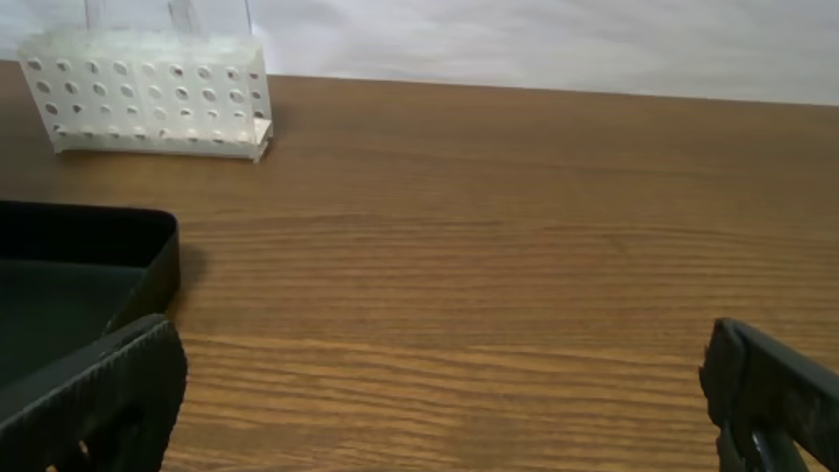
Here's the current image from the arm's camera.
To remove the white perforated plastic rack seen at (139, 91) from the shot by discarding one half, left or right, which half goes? left
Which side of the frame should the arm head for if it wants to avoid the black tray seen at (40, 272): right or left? right
